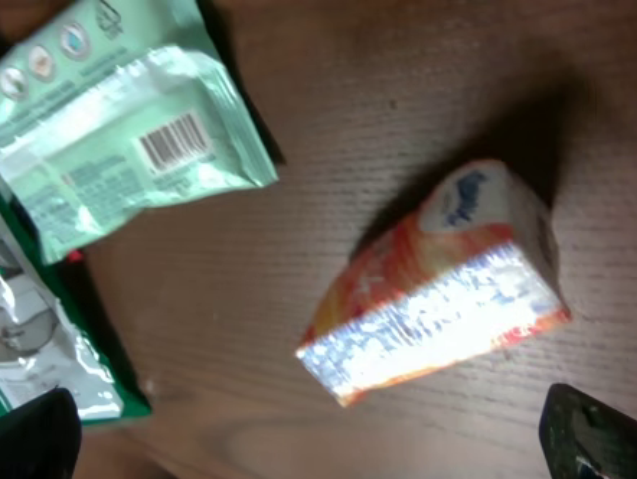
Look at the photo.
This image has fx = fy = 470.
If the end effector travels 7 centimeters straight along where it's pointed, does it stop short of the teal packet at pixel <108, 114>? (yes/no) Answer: Yes.
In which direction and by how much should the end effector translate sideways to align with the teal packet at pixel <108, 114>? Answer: 6.9 centimeters left.
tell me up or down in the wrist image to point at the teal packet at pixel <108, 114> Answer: Up.
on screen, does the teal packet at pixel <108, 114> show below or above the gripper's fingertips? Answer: Above.
